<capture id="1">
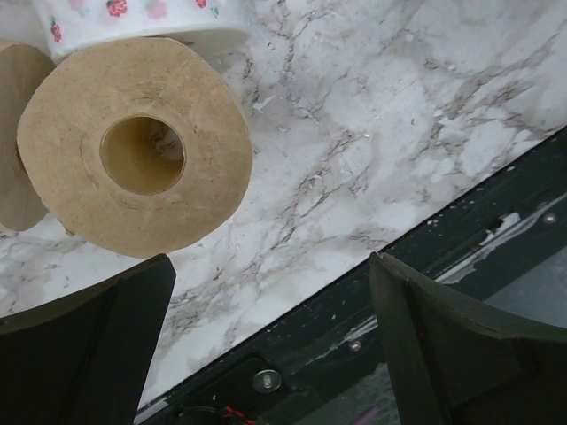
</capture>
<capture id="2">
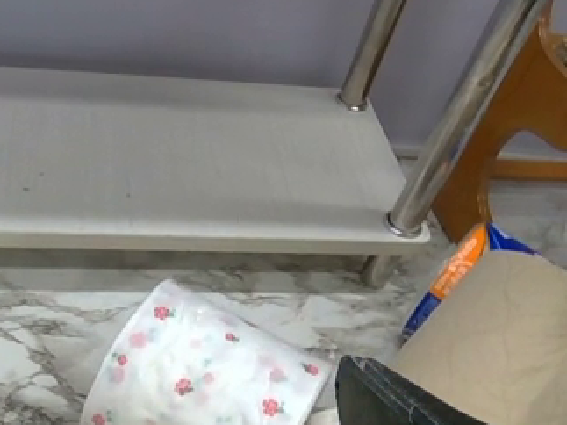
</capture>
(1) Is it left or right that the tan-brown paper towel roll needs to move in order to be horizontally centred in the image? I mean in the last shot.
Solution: left
